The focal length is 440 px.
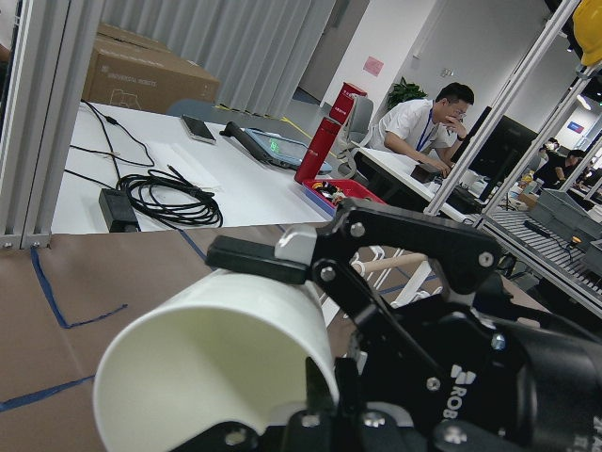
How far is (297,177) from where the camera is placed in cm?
140.5

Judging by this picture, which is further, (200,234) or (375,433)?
(200,234)

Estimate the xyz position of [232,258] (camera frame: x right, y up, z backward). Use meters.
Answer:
(-0.025, -0.011, -0.155)

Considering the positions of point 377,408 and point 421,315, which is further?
point 421,315

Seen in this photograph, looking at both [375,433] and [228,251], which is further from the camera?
[228,251]

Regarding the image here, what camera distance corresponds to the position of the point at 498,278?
231 mm

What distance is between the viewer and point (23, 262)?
52.6 centimetres

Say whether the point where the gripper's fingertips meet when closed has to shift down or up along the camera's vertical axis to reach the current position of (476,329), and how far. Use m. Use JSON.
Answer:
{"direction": "up", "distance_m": 0.019}

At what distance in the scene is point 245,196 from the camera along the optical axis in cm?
115.3

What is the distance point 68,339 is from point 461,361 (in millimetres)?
440

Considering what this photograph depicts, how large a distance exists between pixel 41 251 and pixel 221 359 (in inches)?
18.58

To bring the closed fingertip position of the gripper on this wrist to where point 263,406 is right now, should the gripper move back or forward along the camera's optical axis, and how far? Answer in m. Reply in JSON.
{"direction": "forward", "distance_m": 0.024}

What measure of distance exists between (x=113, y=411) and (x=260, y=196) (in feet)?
3.461

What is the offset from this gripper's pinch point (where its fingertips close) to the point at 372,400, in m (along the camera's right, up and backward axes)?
(0.014, -0.008, -0.006)

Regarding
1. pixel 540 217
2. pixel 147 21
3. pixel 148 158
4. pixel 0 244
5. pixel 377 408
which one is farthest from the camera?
pixel 147 21

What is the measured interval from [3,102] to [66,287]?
21.7cm

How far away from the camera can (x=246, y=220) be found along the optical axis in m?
1.041

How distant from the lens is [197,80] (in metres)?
3.059

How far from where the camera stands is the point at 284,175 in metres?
1.411

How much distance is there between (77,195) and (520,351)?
839mm

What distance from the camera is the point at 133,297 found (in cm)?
56.2

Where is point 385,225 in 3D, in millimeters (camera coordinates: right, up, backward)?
(30, 1, -158)

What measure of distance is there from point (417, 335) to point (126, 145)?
41.97 inches

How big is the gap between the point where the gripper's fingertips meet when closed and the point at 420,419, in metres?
0.037

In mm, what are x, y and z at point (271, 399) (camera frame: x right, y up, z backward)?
(-13, -72, -184)

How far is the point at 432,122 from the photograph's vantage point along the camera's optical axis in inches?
109.40

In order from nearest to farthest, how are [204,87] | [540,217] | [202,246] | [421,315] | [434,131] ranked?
[421,315], [202,246], [540,217], [434,131], [204,87]
